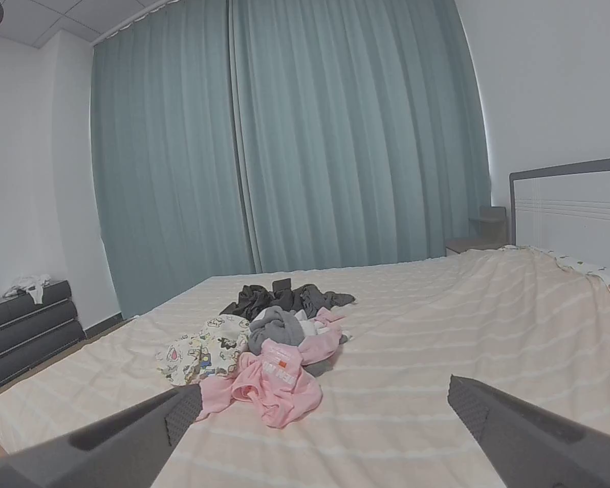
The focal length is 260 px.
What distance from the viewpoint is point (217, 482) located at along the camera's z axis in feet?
0.971

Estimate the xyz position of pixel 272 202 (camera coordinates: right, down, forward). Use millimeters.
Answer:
(-228, -292, 1840)

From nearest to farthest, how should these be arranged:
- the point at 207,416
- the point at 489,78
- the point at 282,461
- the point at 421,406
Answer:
the point at 282,461 < the point at 421,406 < the point at 207,416 < the point at 489,78

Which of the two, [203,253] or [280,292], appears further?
[203,253]

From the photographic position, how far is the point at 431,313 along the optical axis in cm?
74.9

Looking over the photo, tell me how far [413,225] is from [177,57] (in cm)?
228.6

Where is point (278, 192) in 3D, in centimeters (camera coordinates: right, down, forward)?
(-18.8, -35.8, 182.3)

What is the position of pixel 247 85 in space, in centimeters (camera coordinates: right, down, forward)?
(-42.9, -115.8, 175.6)

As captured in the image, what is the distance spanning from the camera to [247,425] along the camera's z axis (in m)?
0.421

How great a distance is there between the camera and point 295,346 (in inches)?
22.64

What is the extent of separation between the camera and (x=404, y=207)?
1684mm

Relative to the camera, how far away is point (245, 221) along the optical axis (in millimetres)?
1897

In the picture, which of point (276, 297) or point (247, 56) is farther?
point (247, 56)

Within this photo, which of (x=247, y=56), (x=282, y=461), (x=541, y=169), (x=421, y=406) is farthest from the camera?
(x=247, y=56)

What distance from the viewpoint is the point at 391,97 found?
1.587 m

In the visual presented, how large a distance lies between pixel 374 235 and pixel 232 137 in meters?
1.229

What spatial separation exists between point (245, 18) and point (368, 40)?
97.4 centimetres

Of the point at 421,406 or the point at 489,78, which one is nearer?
the point at 421,406

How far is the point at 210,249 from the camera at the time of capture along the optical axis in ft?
6.525

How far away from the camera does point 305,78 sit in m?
1.667

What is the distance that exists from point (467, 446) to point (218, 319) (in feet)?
2.205

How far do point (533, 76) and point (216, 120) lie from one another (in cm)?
199.0

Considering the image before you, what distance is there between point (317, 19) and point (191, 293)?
2.057 m
